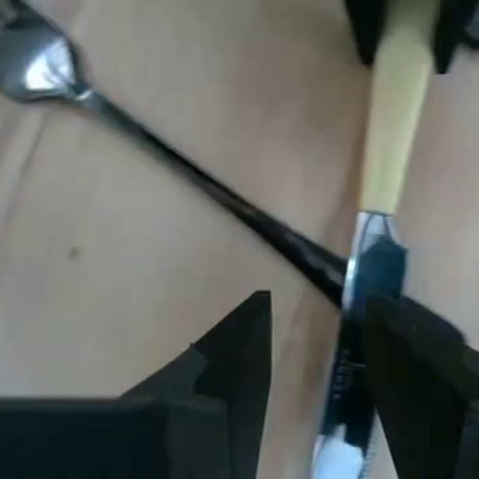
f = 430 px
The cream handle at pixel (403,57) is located 77 mm from the end effector's fingertips.
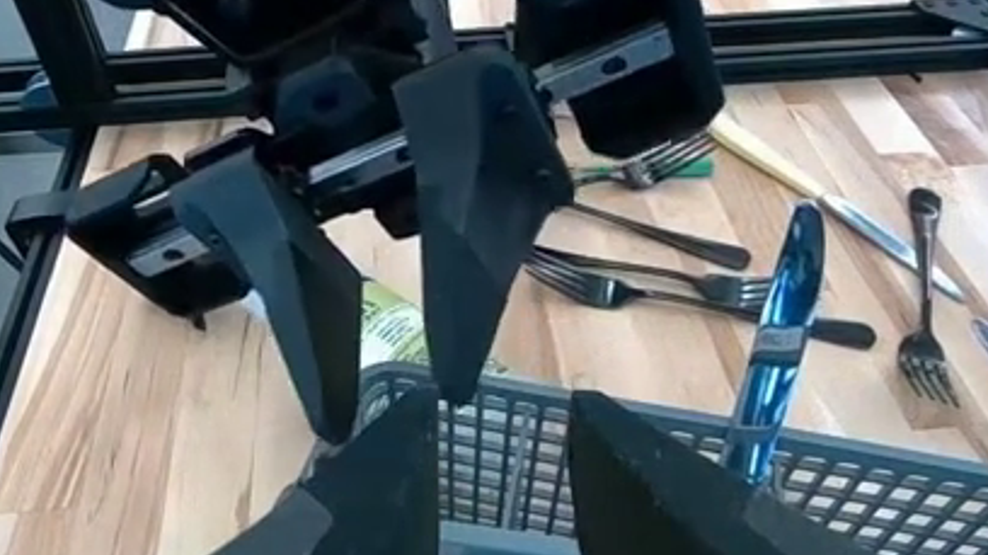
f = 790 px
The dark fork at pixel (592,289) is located 383 mm from the end effector's fingertips.
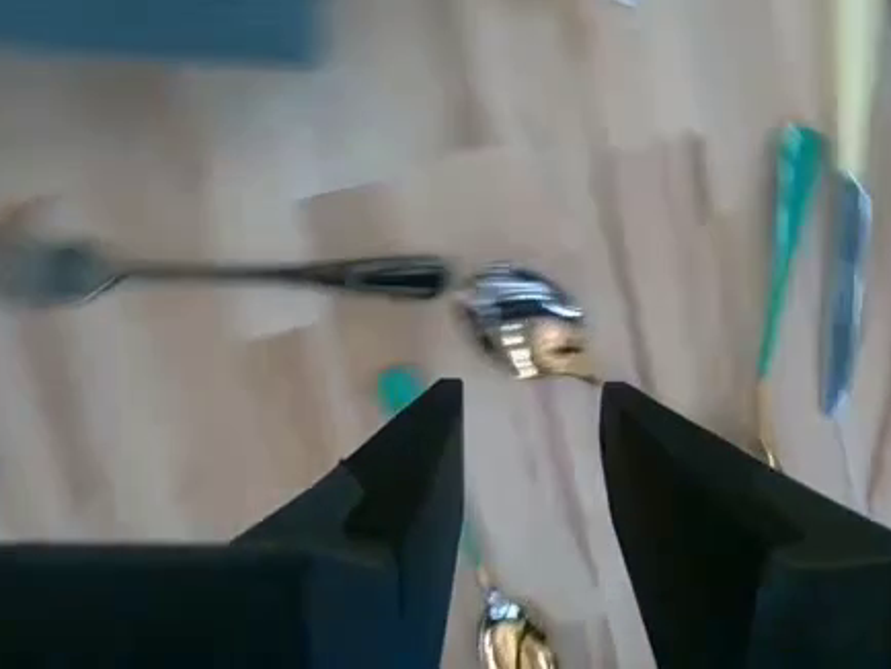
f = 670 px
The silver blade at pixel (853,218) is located 237 mm from the end effector's fingertips.
